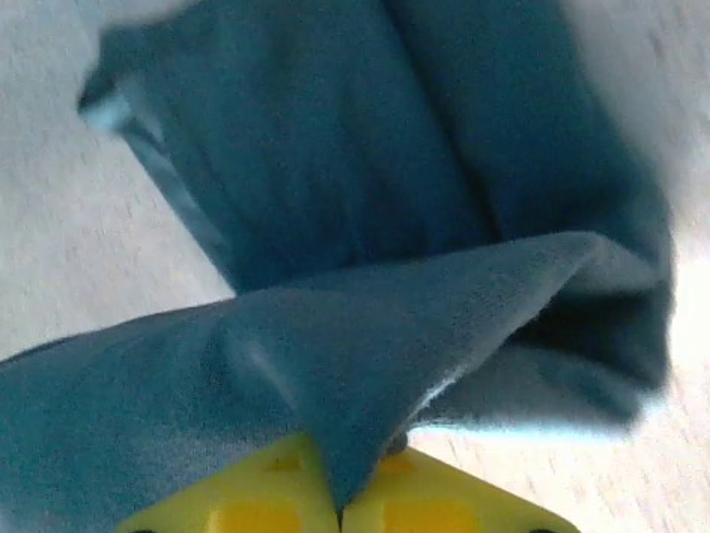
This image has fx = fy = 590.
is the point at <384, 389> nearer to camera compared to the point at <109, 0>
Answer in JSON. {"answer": true}
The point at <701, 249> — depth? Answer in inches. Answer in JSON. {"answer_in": 8.3}
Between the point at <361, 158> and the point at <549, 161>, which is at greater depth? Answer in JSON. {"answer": "point at <361, 158>"}
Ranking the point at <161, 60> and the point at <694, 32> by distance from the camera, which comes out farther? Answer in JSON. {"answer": "point at <161, 60>"}
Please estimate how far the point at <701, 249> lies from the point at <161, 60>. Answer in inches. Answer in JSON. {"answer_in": 9.7}
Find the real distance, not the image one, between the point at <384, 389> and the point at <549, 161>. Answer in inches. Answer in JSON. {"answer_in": 6.1}
